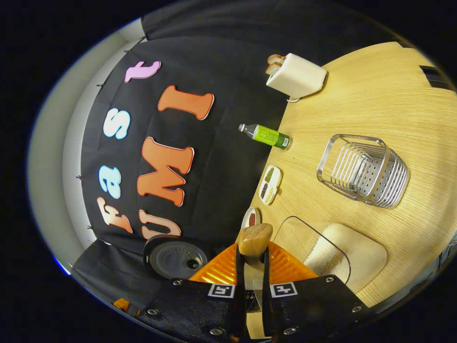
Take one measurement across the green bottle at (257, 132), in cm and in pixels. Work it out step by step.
Actual span ≈ 19.9 cm
Edges: (239, 126), (289, 144)
Span in the image = sqrt((289 - 239)^2 + (144 - 126)^2) = 53 px
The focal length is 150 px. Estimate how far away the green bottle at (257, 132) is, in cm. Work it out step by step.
Distance from the camera = focal length * actual span / span in the image = 150 * 19.9 / 53 = 56.3 cm
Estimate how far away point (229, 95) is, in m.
0.68
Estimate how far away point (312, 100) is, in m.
0.46
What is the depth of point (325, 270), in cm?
19.9
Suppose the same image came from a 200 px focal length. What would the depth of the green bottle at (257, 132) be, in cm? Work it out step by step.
Distance from the camera = focal length * actual span / span in the image = 200 * 19.9 / 53 = 75.1 cm
